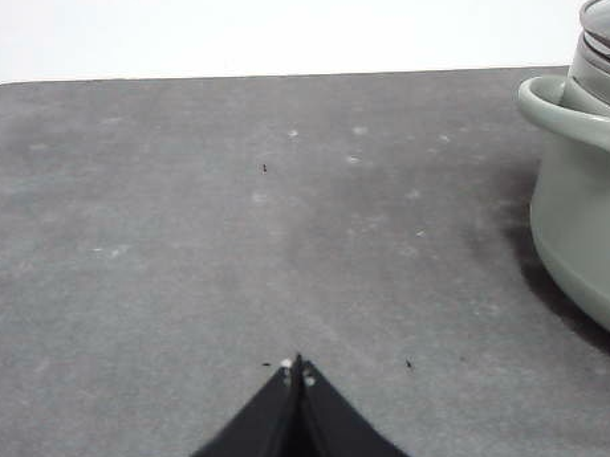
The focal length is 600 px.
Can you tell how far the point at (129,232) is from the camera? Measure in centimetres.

41.9 centimetres.

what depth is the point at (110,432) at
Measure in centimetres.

26.5 centimetres.

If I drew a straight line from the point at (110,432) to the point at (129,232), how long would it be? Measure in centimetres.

18.1 centimetres.

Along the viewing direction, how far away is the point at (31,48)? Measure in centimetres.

71.7 centimetres.

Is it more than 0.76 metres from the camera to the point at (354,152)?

No.

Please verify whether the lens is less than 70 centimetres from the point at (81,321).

Yes.

